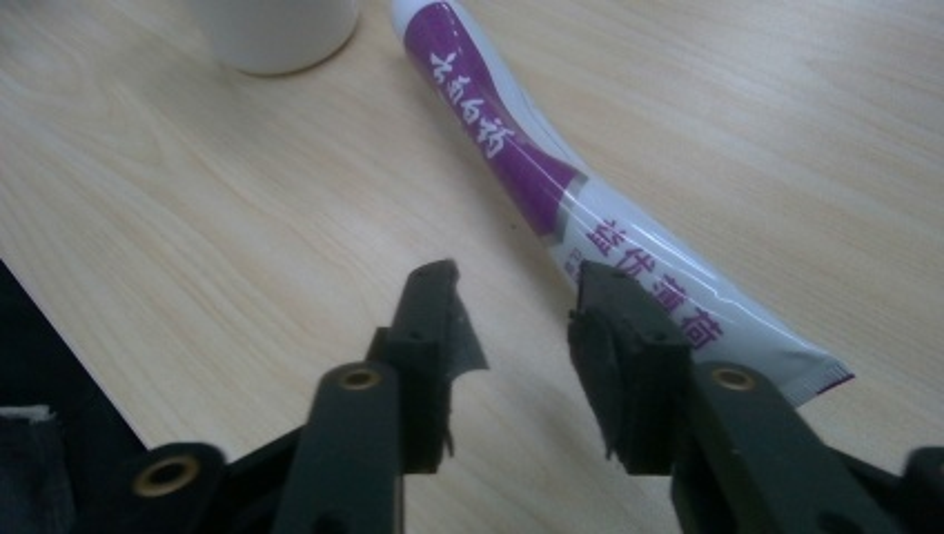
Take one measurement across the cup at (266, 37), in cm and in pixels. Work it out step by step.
Physical size ≈ 5.8 cm
Edges: (208, 37), (348, 37)
Size in pixels = 348 − 208 = 140 px
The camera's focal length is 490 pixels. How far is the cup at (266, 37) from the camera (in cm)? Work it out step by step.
Depth = focal length × physical size / size in pixels = 490 × 5.8 / 140 = 20.3 cm
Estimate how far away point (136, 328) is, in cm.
15.7
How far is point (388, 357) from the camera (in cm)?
7.2
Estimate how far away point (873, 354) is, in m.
0.132
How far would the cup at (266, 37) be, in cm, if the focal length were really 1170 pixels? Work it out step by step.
Depth = focal length × physical size / size in pixels = 1170 × 5.8 / 140 = 48.5 cm
